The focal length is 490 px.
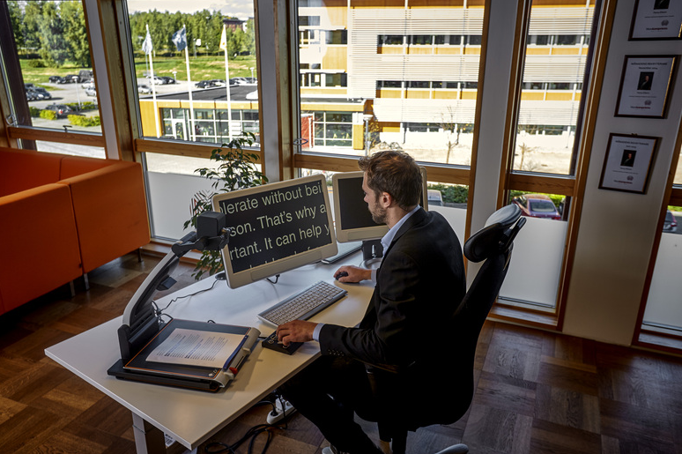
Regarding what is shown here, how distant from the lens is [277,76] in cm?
362

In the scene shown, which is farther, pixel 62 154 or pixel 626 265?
pixel 62 154

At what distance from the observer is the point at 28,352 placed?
3.17 metres

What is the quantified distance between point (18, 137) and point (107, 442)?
4035 mm

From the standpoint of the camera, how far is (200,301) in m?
2.13

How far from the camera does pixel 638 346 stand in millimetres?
3214

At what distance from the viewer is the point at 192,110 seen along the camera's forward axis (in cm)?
426

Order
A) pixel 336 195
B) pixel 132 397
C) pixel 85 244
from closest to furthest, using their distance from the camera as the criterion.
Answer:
pixel 132 397 → pixel 336 195 → pixel 85 244

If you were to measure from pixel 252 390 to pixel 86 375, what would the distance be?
563 millimetres

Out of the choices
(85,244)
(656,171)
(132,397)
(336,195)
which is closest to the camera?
(132,397)

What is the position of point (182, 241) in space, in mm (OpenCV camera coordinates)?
(-556, 49, 1728)

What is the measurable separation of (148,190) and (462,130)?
9.86 ft

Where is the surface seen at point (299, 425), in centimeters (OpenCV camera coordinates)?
(-22, 104, 257)

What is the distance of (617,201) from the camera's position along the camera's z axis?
3.02m

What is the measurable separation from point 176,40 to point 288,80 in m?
1.17

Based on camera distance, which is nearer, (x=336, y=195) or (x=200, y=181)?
(x=336, y=195)

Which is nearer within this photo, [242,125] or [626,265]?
[626,265]

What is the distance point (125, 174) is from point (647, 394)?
4064mm

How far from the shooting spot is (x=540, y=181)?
3248 millimetres

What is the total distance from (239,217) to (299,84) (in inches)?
79.8

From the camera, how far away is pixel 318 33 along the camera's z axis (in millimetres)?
3608

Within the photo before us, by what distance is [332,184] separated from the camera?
7.96ft

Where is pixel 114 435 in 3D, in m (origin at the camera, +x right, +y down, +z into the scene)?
(-1.15, 1.06, 2.51)
